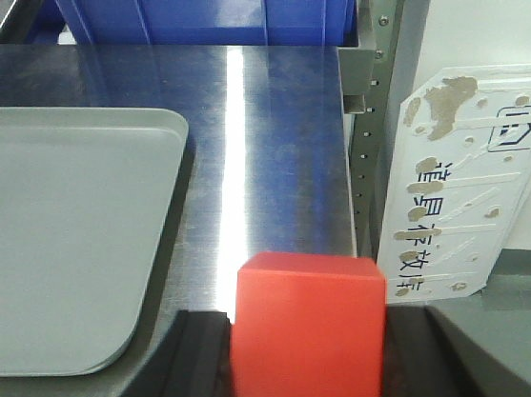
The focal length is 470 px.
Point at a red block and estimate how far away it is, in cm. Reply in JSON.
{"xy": [308, 330], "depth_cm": 10.4}
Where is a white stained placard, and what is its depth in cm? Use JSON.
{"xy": [478, 129], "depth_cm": 85.9}
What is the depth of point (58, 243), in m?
0.340
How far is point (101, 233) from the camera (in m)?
0.346
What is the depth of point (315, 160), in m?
0.404
